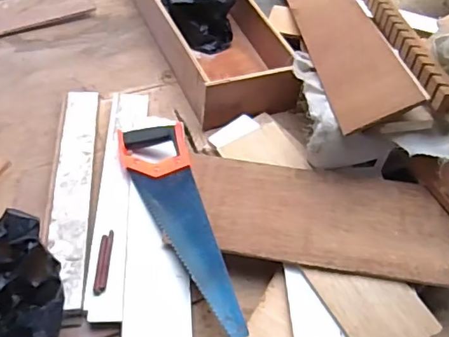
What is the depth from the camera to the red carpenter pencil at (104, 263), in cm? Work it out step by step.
Edges: (109, 231), (99, 295)
True span across the view ≈ 10.2 cm
Apparent span = √((109 - 99)² + (295 - 231)²) = 65 px
Focal length ≈ 500 px
Depth = focal length × true span / apparent span = 500 × 10.2 / 65 = 78.5 cm
